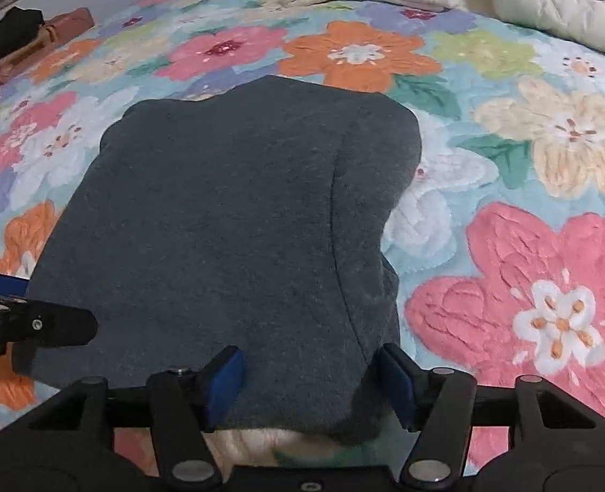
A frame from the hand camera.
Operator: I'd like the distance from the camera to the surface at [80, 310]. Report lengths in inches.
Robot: 6.7 in.
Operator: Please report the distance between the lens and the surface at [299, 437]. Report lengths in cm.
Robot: The camera is 14.3 cm from the surface at [299, 437].
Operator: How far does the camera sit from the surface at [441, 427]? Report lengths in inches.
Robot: Roughly 2.7 in.
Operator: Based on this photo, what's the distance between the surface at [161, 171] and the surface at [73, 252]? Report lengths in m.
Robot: Straight line: 0.070 m.
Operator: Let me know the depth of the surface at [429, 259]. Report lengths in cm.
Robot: 20.4 cm.
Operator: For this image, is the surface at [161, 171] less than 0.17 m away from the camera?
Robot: No
